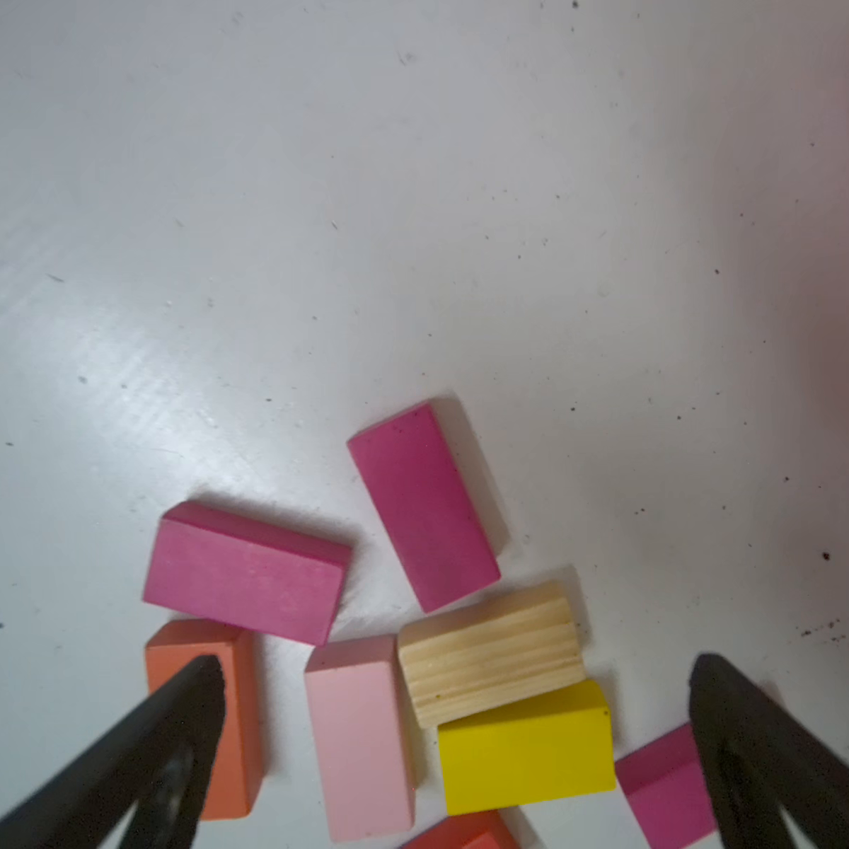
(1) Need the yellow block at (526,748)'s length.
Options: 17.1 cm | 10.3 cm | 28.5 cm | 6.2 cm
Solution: 6.2 cm
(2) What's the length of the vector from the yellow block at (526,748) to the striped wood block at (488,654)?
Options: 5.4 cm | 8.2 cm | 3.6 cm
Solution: 3.6 cm
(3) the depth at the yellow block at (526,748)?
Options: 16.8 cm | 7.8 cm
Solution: 16.8 cm
